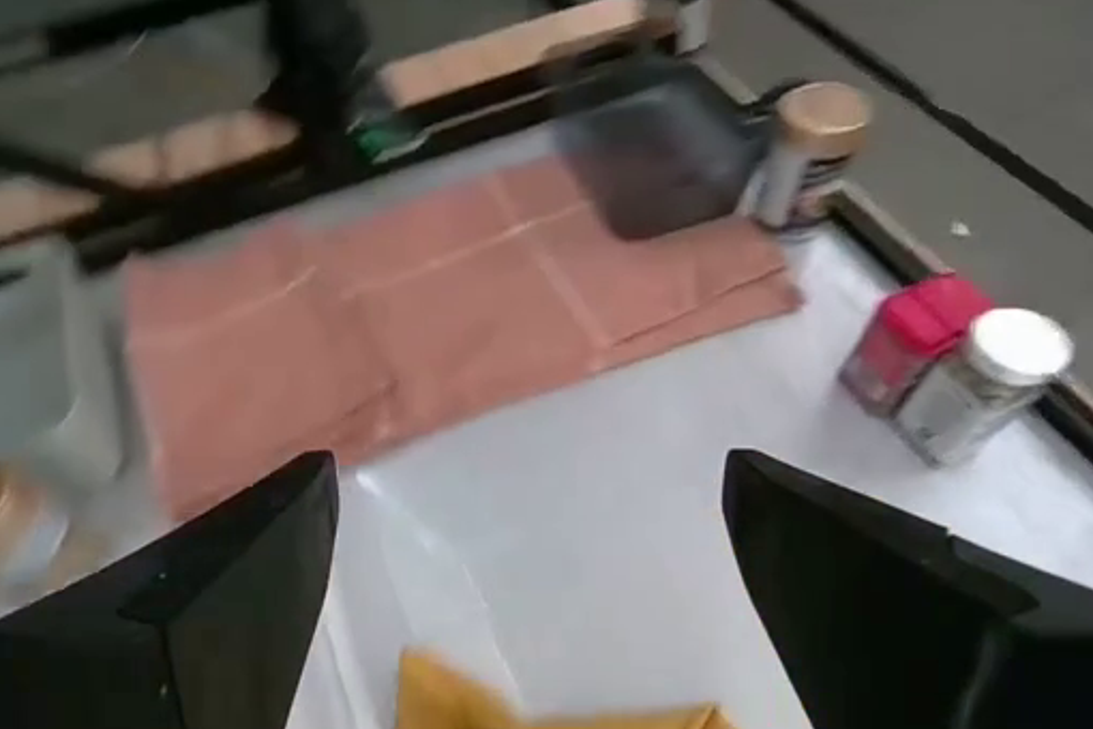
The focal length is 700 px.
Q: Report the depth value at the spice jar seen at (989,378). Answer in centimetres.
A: 38.6
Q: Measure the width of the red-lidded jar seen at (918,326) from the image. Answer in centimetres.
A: 4.5
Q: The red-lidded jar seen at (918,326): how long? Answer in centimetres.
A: 9.6
